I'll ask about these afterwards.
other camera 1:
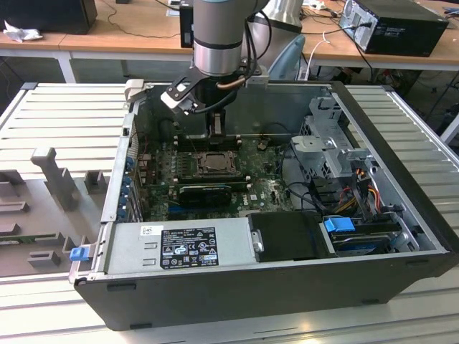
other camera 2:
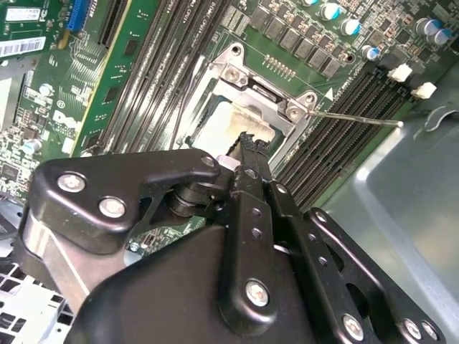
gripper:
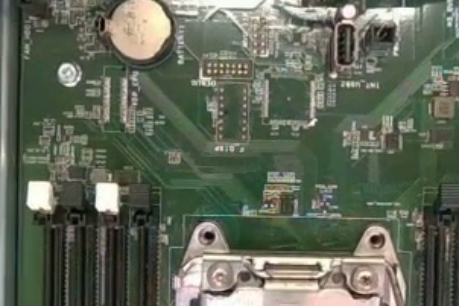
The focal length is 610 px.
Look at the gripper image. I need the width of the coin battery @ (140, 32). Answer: Approximately 2.1 cm.
